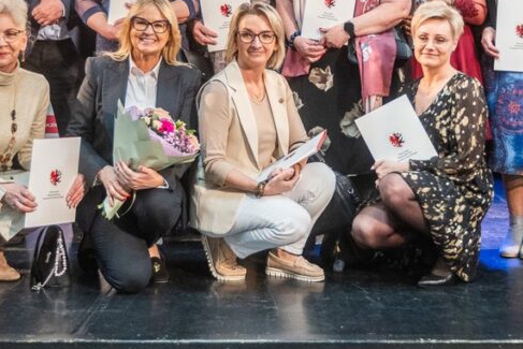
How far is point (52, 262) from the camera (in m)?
3.22
